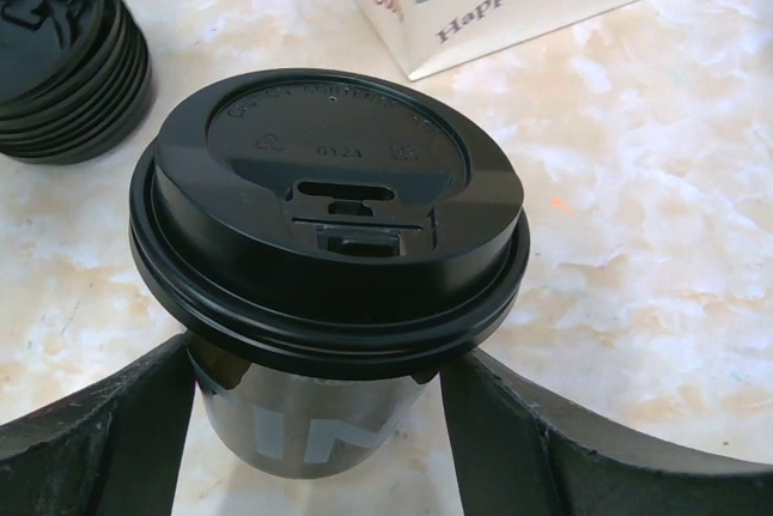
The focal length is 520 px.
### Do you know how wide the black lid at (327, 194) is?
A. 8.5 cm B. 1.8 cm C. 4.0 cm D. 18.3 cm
A. 8.5 cm

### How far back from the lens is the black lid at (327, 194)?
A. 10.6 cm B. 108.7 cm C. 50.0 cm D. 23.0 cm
A. 10.6 cm

